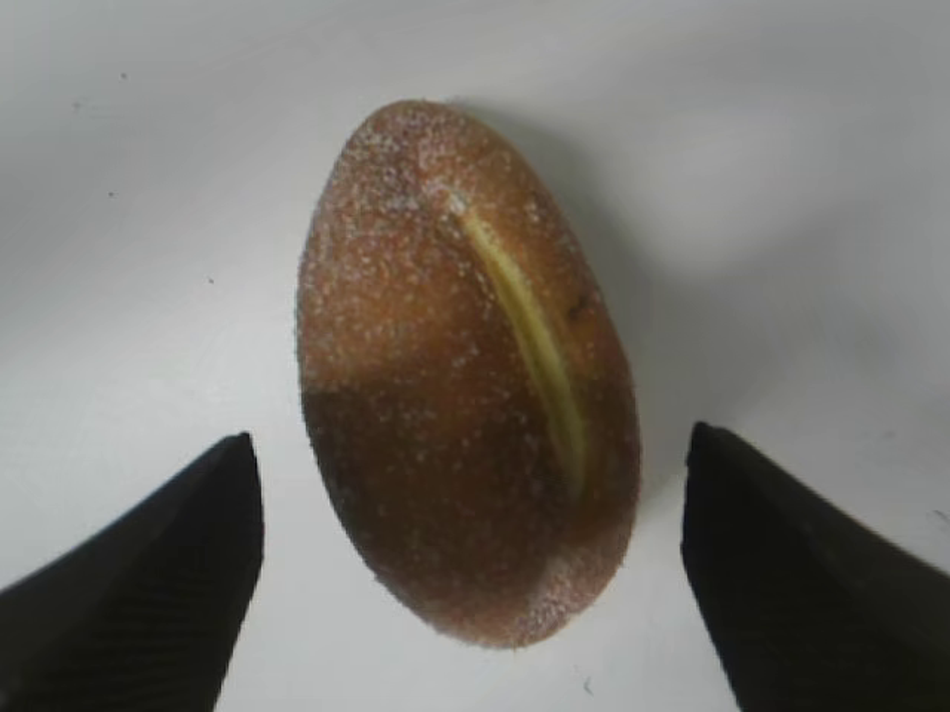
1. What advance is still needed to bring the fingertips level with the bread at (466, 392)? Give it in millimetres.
6mm
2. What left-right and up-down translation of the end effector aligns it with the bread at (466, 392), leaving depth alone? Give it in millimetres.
Left by 1mm and up by 13mm
